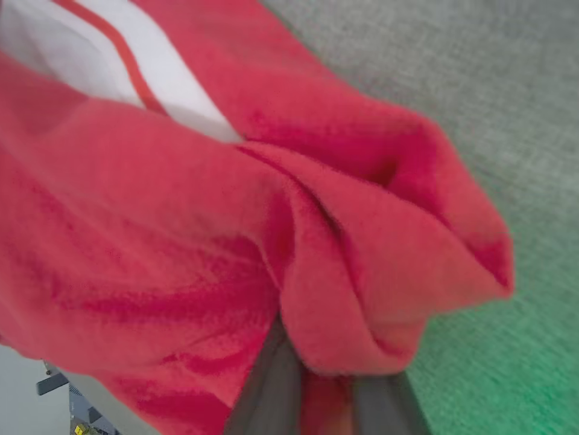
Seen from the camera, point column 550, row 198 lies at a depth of 5.8 cm.
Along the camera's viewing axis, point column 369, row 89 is 7.1 cm out.
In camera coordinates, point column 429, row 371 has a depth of 8.0 cm.
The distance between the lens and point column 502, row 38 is 5.8 cm.
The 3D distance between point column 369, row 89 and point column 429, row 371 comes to 7.8 cm.
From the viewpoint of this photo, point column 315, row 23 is 7.3 cm away.
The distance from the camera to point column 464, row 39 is 6.1 cm.
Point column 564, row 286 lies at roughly 5.9 cm from the camera.
